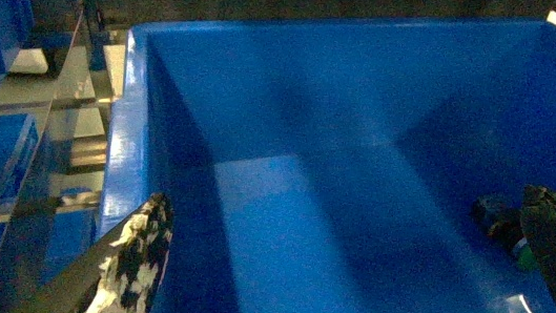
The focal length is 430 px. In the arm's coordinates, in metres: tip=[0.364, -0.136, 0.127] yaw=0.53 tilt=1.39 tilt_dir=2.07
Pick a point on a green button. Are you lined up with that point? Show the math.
Green button: at (499, 221)
Spot straight below the gripper: below the image
Error right in the image ≈ 0.214 m
Error up in the image ≈ 0.175 m
Image right, in the arm's axes = (cos(yaw), sin(yaw)) = (cos(0.53), sin(0.53)) = (0.863, 0.506)
Image up, in the arm's axes = (-sin(yaw), cos(yaw)) = (-0.506, 0.863)
Move = error right × image right + error up × image up = 0.214 × (0.863, 0.506) + 0.175 × (-0.506, 0.863) = (0.096, 0.259) m
New position = tip + move = (0.364, -0.136) + (0.096, 0.259) = (0.460, 0.123) m
Length of the move = √(0.096² + 0.259²) = 0.276 m
Lined up (within 0.02 m)? 0.276 ≥ 0.02, so no
